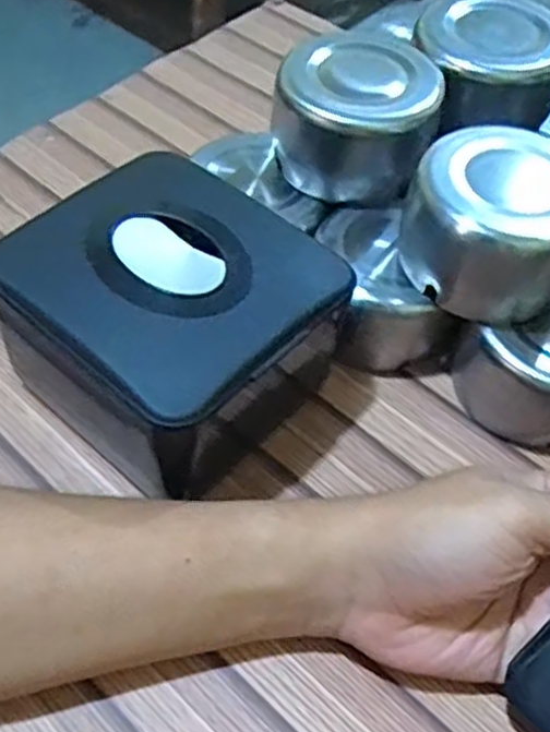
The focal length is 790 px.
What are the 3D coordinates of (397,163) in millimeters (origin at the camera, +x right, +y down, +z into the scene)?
(61, -103, 409)

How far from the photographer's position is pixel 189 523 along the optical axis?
0.297 metres

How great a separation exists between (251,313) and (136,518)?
0.302 feet

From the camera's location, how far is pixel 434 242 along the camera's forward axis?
1.195ft

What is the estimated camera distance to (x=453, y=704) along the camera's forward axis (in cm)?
31.7

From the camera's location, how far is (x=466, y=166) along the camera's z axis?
357 millimetres

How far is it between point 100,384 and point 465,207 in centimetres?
17.6

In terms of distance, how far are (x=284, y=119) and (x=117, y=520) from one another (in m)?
0.226

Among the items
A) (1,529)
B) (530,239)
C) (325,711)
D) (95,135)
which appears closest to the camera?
(1,529)

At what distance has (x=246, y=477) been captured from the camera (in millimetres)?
371

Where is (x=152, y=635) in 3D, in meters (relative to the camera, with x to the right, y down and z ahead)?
(-0.045, 0.099, 0.287)

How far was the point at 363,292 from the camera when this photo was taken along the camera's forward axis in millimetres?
404

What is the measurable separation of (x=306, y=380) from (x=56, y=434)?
0.420ft

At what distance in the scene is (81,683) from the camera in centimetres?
30.2

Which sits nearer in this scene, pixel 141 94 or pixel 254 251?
pixel 254 251

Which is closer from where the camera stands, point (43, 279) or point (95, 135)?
point (43, 279)

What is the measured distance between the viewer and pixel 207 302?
31.9cm

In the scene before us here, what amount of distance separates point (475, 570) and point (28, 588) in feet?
0.512

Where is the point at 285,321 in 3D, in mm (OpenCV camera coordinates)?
(4, -18, 319)

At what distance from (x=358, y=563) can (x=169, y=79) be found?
16.27 inches

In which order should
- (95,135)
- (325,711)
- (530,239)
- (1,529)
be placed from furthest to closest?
(95,135), (530,239), (325,711), (1,529)

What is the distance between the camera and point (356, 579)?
0.295 metres

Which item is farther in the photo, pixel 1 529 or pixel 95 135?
pixel 95 135
